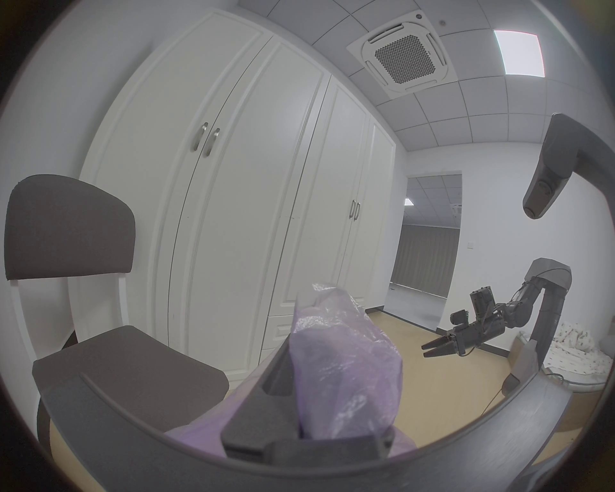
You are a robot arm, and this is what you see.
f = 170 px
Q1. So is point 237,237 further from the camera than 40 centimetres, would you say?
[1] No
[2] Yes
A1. 2

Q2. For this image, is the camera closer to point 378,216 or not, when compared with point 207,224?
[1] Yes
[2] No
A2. 2

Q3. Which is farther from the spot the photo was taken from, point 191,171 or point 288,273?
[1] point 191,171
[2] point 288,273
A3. 2

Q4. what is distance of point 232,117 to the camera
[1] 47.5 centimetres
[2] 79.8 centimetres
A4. 1

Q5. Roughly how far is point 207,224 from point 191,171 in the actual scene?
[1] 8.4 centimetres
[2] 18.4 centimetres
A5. 2

